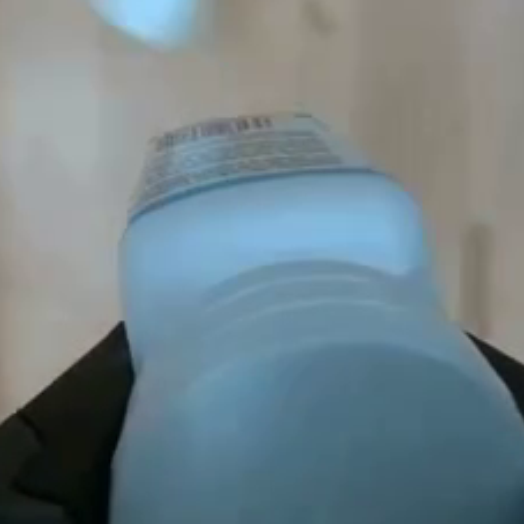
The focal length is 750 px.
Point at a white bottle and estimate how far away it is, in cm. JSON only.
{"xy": [326, 504], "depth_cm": 6.7}
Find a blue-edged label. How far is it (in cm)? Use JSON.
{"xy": [225, 151], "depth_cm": 11.3}
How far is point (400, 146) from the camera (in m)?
0.28
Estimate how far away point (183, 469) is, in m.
0.07
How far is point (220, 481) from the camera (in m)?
0.07
